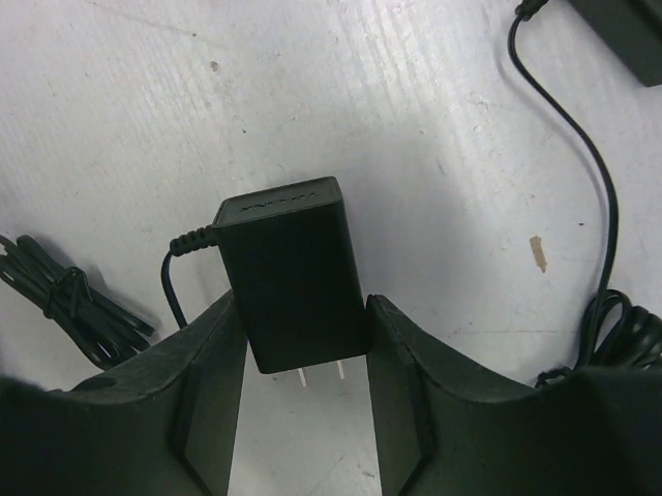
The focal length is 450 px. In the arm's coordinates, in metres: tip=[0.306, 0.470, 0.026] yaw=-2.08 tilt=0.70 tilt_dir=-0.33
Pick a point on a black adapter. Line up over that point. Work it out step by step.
Black adapter: pixel (277, 231)
Where the gripper would land: (306, 302)
Gap right in the image ≈ -0.004 m
Gap up in the image ≈ 0.026 m
Image right, in the arm's axes = (cos(yaw), sin(yaw)) = (cos(-2.08), sin(-2.08)) = (-0.487, -0.873)
Image up, in the arm's axes = (-sin(yaw), cos(yaw)) = (0.873, -0.487)
Move = gap right × image right + gap up × image up = -0.004 × (-0.487, -0.873) + 0.026 × (0.873, -0.487) = (0.025, -0.009) m
New position = tip + move = (0.306, 0.470) + (0.025, -0.009) = (0.331, 0.461) m
Distance to move = √(0.025² + (-0.009)²) = 0.027 m
Lined up already (within 0.02 m)? 0.027 ≥ 0.02, so no
